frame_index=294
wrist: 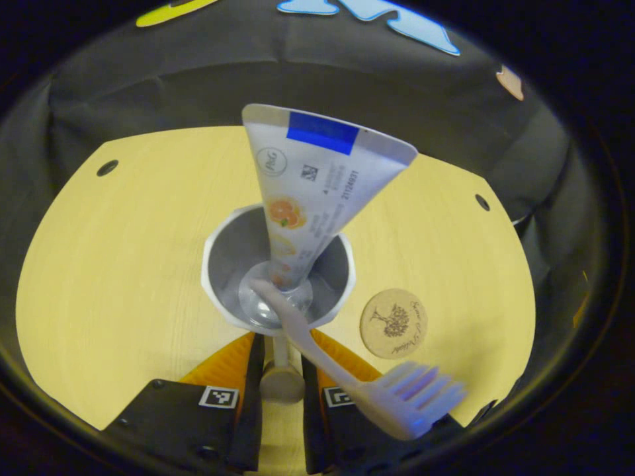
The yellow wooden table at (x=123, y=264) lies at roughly 17.5 cm from the camera.
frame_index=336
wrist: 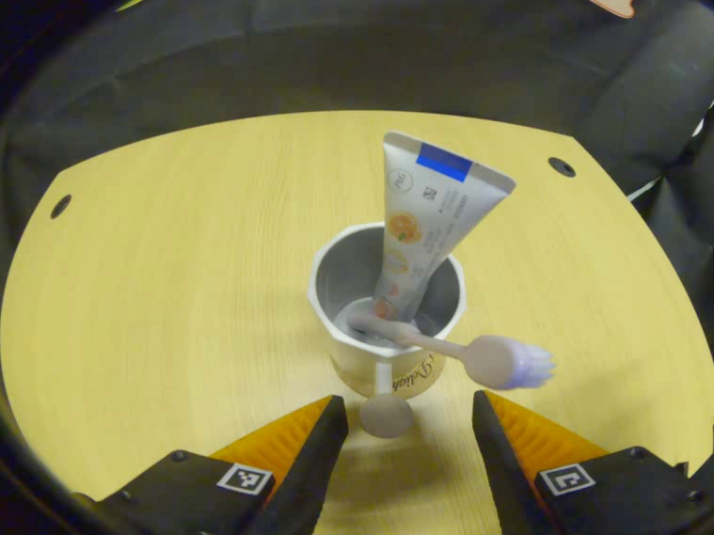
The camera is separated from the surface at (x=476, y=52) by 28.1 cm.
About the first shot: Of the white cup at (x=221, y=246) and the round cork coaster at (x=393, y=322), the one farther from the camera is the round cork coaster.
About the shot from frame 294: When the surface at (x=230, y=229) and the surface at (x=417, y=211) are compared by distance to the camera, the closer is the surface at (x=230, y=229).
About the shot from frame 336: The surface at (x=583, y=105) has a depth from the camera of 26.7 cm.
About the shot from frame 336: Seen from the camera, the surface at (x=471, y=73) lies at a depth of 31.6 cm.
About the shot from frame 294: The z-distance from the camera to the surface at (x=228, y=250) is 12.8 cm.
